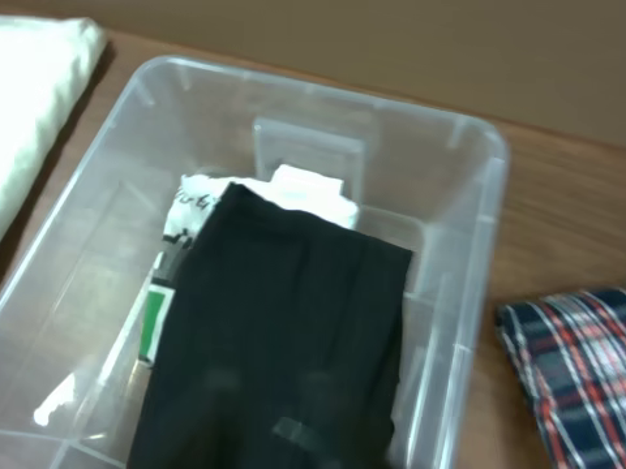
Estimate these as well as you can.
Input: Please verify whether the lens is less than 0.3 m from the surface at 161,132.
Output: no
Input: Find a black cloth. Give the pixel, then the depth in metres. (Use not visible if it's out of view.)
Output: 286,325, 0.28 m
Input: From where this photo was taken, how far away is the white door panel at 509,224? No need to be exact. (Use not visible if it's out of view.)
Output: not visible
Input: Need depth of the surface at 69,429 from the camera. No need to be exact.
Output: 0.34 m
